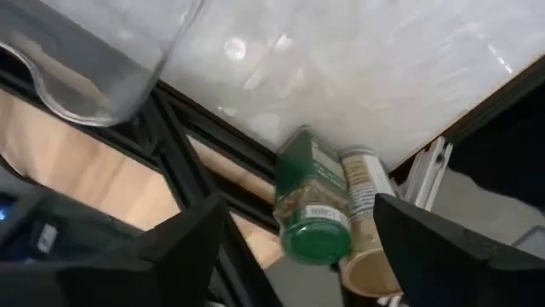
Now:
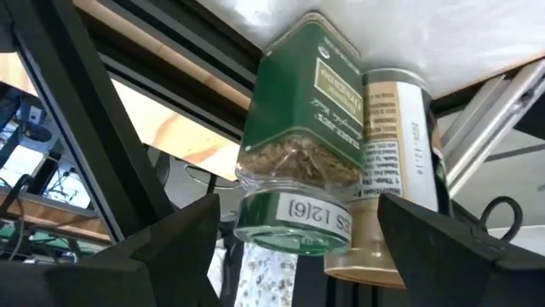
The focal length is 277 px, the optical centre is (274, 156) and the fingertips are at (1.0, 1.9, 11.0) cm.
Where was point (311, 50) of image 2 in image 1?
[307, 143]
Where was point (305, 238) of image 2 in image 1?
[325, 227]
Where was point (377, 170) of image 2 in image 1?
[362, 198]
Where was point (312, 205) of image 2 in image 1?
[324, 209]
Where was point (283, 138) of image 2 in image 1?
[301, 184]
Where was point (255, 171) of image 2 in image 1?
[286, 210]
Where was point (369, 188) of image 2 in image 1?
[359, 209]
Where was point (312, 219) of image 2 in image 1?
[326, 215]
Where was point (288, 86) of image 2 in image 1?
[297, 160]
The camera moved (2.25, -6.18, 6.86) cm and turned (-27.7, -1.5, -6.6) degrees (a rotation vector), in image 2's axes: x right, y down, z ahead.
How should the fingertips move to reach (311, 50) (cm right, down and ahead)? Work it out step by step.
Match in image 1: (307, 143)
Lens distortion: small
With the camera's turn undone = (307, 143) rotated by (27.7, 1.5, 6.6) degrees = (330, -1)
Parallax in y = -1 - 50 = -51 px
Pixels from centre = -1 - 156 = -157 px
Depth = (focal length * move down - pixels from centre * move ahead) / parallax = (277 * (-6.18) - (-157) * 6.86) / (-51) = (-1711.86 - (-1077.02)) / (-51) = -634.84 / (-51) = 12.4 cm
Right of the camera = (x - centre x) * depth / focal length = (311 - 274) * 12.4 / 277 = 1.7 cm
Down from the camera = (y - centre y) * depth / focal length = (50 - 156) * 12.4 / 277 = -4.7 cm
Offset = (right, down, depth) - fingertips = (1.7, -4.7, 12.4) - (1.0, 1.9, 11.0) = (0.7, -6.6, 1.4) cm
Would closing now pinch that exact spot? no
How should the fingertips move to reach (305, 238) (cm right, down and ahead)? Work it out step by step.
Match in image 1: (325, 227)
Lens distortion: small
With the camera's turn undone = (325, 227) rotated by (27.7, 1.5, 6.6) degrees = (331, 97)
Parallax in y = 97 - 238 = -141 px
Pixels from centre = 97 - 156 = -59 px
Depth = (focal length * move down - pixels from centre * move ahead) / parallax = (277 * (-6.18) - (-59) * 6.86) / (-141) = (-1711.86 - (-404.74)) / (-141) = -1307.12 / (-141) = 9.3 cm
Right of the camera = (x - centre x) * depth / focal length = (305 - 274) * 9.3 / 277 = 1.0 cm
Down from the camera = (y - centre y) * depth / focal length = (238 - 156) * 9.3 / 277 = 2.8 cm
Offset = (right, down, depth) - fingertips = (1.0, 2.8, 9.3) - (1.0, 1.9, 11.0) = (0.0, 0.9, -1.7) cm
Would closing now pinch that exact spot? yes
